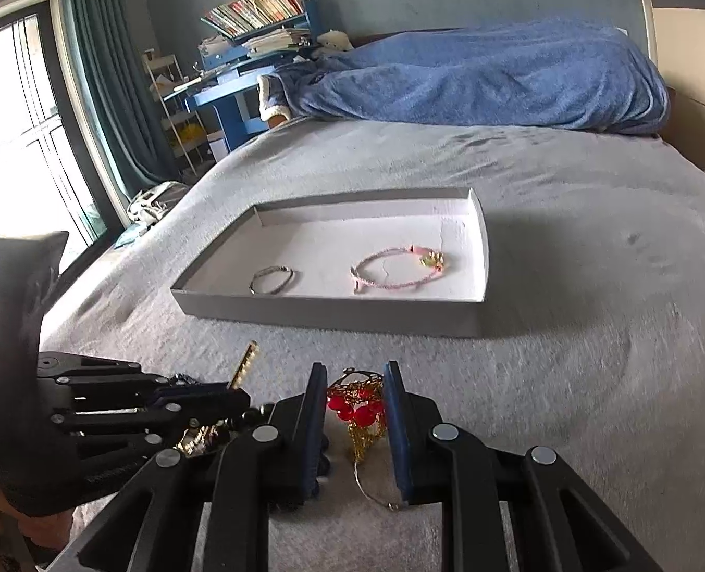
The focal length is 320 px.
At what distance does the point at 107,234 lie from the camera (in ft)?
5.430

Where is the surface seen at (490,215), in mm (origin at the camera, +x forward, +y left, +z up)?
(355, -166, 85)

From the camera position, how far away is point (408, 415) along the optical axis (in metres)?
0.086

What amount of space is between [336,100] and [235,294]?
0.924 meters

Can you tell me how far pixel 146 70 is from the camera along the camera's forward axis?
1.443 m

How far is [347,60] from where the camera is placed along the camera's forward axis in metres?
1.095

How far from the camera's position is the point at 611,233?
28.1 cm

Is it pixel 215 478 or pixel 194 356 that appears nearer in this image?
pixel 215 478

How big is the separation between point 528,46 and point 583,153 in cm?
54.8

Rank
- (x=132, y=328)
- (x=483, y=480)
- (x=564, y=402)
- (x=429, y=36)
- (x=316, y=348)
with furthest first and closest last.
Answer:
(x=429, y=36) → (x=132, y=328) → (x=316, y=348) → (x=564, y=402) → (x=483, y=480)

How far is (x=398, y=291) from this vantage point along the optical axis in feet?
0.900

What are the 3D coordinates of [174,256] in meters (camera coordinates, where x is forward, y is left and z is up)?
(0.427, 0.266, 0.045)

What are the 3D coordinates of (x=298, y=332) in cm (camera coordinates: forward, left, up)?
(26.1, 4.5, -3.9)

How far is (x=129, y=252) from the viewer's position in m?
0.463

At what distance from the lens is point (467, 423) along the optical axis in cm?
17.0

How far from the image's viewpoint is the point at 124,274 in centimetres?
40.8

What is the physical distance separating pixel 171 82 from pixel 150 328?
7.281ft

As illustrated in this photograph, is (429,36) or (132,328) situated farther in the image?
(429,36)

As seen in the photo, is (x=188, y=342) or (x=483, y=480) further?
(x=188, y=342)

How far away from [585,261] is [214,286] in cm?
39.6

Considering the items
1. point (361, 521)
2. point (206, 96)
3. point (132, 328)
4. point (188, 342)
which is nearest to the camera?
point (361, 521)

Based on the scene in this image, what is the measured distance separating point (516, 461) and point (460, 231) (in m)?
0.289

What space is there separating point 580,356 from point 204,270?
37.1 cm
